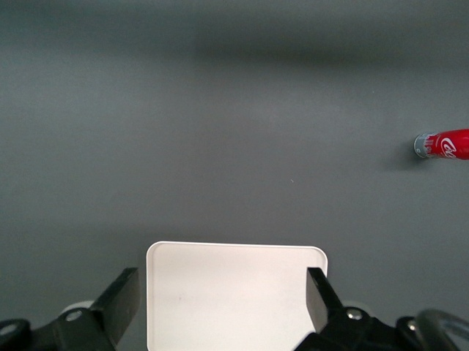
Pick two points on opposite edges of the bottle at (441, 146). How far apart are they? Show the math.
Real size: about 4.5 cm
Opposite edges: (441, 132), (441, 157)
Apparent size = 157 - 132 = 25 px
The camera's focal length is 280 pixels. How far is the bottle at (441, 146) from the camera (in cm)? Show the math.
Depth = focal length * real size / apparent size = 280 * 4.5 / 25 = 50.4 cm
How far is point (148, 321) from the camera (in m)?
0.61
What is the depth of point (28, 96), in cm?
56.7
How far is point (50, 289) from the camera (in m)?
0.60
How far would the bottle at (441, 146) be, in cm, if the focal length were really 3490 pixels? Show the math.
Depth = focal length * real size / apparent size = 3490 * 4.5 / 25 = 628.2 cm
